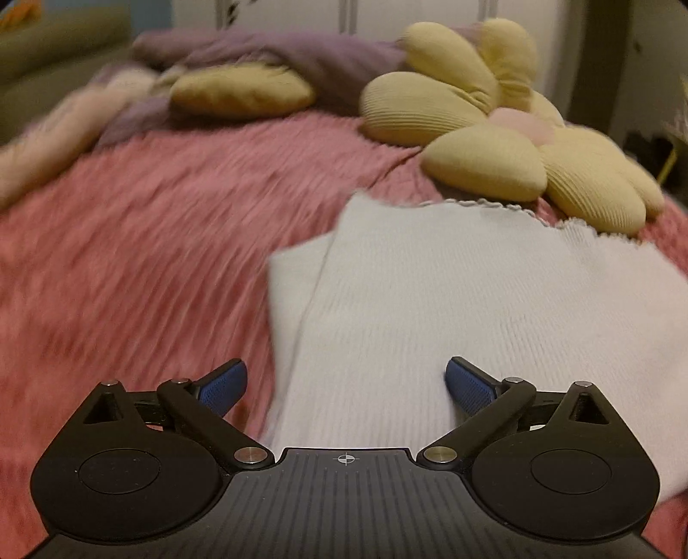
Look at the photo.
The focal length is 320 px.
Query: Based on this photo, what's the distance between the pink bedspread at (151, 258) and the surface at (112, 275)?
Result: 4.1 cm
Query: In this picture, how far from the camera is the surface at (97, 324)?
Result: 19.1 cm
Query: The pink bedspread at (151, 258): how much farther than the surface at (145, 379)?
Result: 7.1 cm
